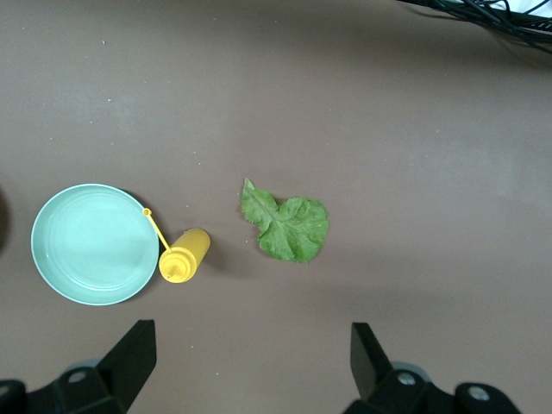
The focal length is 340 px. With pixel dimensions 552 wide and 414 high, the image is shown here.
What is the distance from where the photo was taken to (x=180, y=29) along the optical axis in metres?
0.52

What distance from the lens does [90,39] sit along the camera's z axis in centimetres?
51.8

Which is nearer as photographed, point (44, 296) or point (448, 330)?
point (44, 296)

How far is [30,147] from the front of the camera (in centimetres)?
53.1

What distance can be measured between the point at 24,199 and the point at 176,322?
321mm

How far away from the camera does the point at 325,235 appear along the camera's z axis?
575 millimetres

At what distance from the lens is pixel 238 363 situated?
59.3 centimetres

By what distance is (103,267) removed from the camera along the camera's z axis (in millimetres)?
553

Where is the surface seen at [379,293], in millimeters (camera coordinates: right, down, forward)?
(180, 152, 593)

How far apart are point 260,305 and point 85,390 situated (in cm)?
49.9

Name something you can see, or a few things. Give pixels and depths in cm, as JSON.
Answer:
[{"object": "yellow squeeze bottle", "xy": [183, 255], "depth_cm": 41.4}, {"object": "mint-green plate", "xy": [90, 244], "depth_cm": 54.8}, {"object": "lettuce leaf", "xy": [289, 226], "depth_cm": 56.3}]

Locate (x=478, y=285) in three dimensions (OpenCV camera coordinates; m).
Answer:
(0.364, 0.141, 0.603)

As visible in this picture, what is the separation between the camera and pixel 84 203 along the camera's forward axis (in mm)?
538

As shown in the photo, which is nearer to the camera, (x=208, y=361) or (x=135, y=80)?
(x=135, y=80)

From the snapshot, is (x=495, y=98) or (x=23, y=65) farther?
(x=495, y=98)

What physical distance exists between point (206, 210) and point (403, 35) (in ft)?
1.43

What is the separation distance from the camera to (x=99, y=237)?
0.55m

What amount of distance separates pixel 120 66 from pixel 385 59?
42.9 centimetres
